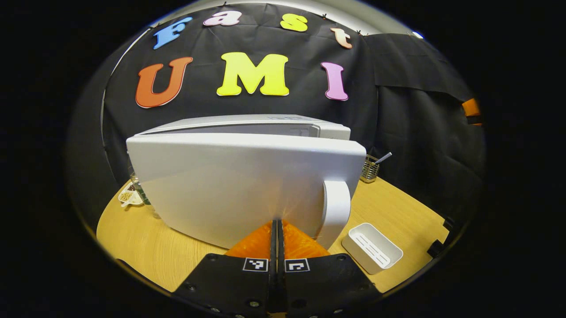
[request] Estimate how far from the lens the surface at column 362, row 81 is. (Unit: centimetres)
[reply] 67.3
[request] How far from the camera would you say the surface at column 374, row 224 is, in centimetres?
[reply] 27.6
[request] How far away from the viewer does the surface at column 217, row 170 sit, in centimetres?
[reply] 12.3
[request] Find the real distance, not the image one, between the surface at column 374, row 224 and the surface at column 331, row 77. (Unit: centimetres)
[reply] 80.6
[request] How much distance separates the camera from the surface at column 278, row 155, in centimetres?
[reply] 11.6
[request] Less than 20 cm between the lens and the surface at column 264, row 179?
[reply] yes
